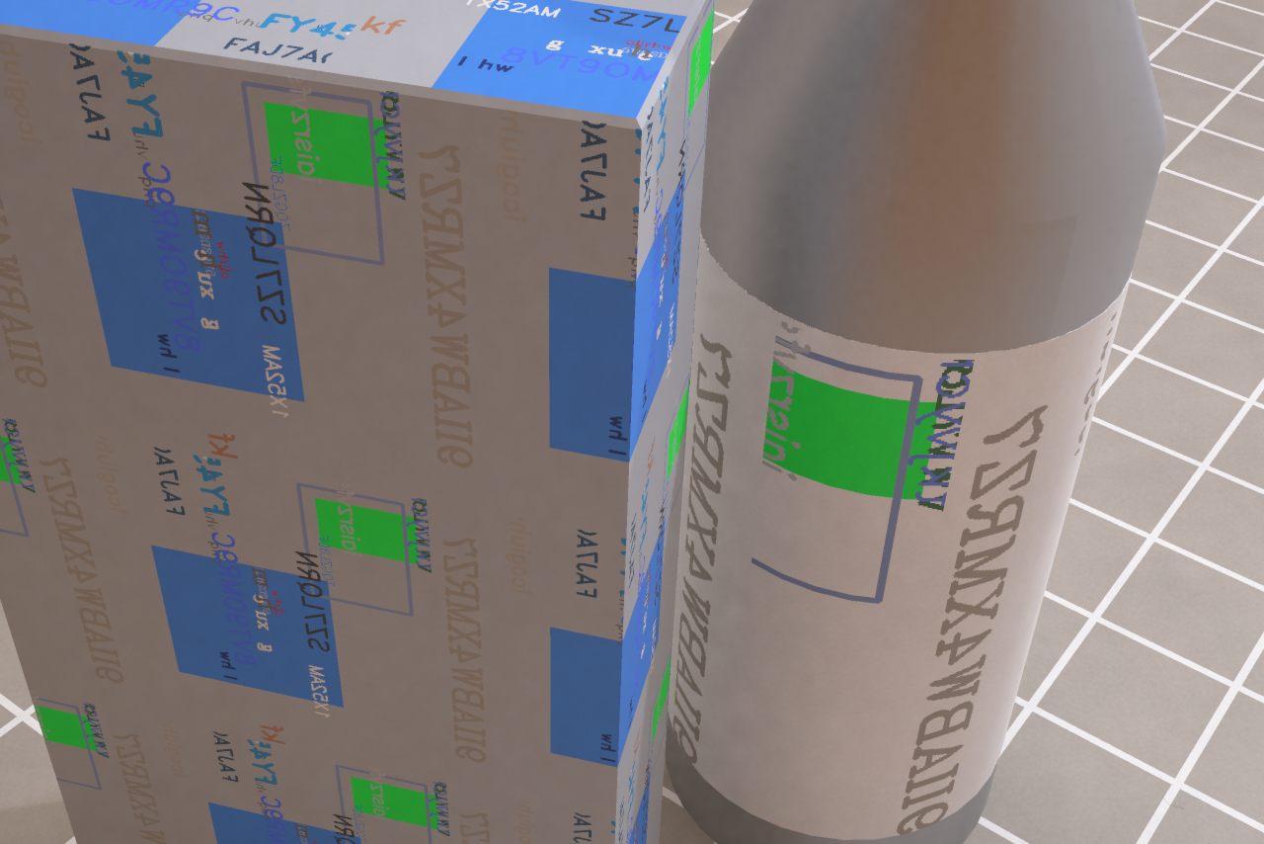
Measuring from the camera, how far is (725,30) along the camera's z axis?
0.57 metres

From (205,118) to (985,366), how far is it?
0.11 metres

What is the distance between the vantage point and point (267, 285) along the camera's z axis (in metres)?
0.18

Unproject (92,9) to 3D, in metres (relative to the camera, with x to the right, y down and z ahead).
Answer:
(-0.058, -0.044, 0.174)

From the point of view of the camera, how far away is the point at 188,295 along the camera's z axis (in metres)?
0.19

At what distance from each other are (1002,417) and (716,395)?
4.4cm

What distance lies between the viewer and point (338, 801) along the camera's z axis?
0.24 meters

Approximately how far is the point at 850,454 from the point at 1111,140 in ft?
0.18

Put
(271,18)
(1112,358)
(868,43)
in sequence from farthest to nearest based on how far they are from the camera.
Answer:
(1112,358) > (868,43) > (271,18)

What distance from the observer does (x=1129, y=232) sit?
22.3 cm

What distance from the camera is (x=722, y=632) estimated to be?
0.899 ft

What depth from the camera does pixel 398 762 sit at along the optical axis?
23.4cm

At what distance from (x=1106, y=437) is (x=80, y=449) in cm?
27.1

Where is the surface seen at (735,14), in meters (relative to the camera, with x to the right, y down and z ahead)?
(0.037, -0.145, 0.578)

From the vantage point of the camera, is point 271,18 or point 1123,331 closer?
point 271,18

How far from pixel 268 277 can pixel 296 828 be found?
0.10 metres

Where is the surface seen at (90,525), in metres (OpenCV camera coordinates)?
(-0.072, 0.014, 0.217)

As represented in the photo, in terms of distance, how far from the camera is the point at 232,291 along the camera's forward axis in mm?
185

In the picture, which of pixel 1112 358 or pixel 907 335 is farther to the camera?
pixel 1112 358

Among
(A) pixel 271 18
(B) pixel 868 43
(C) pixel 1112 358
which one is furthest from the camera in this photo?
(C) pixel 1112 358

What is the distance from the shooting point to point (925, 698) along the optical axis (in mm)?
268

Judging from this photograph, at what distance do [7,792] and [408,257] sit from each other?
188mm
